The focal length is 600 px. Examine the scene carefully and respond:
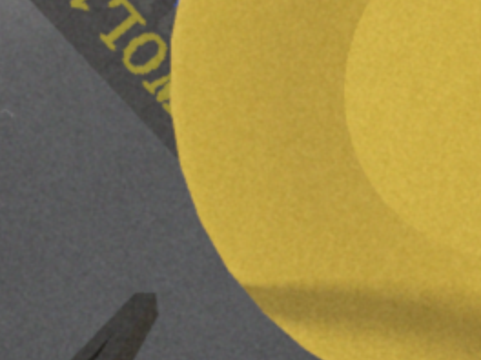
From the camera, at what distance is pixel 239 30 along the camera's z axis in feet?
0.384

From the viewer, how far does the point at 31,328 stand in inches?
7.25

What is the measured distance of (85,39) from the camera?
143 millimetres

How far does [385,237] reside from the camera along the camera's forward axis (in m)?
0.140

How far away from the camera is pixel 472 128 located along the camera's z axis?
0.415ft

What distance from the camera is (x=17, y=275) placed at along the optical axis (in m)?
0.177
